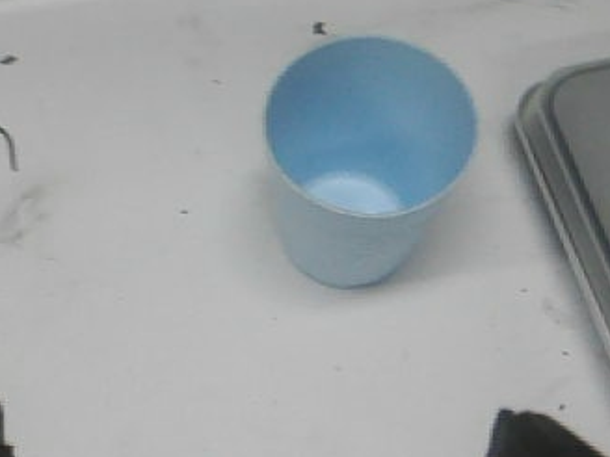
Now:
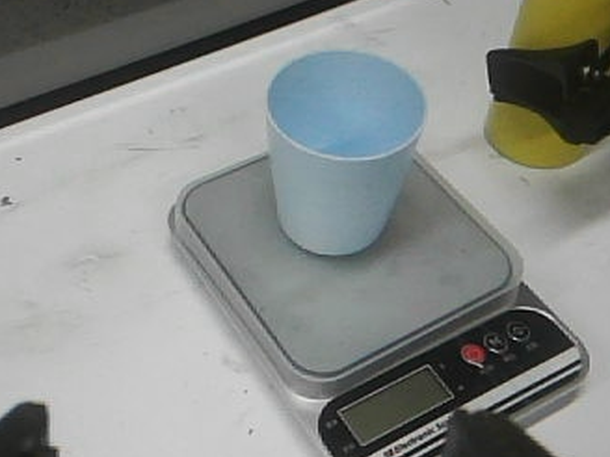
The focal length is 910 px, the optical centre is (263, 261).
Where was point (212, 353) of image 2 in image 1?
[533, 292]
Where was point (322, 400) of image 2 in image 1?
out of view
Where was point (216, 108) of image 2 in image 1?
out of view
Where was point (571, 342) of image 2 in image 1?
out of view
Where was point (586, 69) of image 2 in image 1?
out of view
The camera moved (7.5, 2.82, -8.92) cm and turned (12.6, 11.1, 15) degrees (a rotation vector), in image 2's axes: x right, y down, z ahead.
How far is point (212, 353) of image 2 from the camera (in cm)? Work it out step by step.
In image 1: (533, 292)
Lens distortion: small
With the camera's turn undone = (533, 292) rotated by (-12.6, -11.1, -15) degrees = (380, 442)
Disparity in x = 380 - 212 = 168 px
Pixels from centre = 380 - 263 = 117 px
Depth = (focal length * move right - pixels from centre * move ahead) / disparity = (910 * 7.5 - 117 * (-8.92)) / 168 = (6825 - (-1043.64)) / 168 = 7868.64 / 168 = 46.8 cm
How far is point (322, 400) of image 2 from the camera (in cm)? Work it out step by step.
In image 1: out of view, so can't triangulate
Depth ≈ 43.3 cm
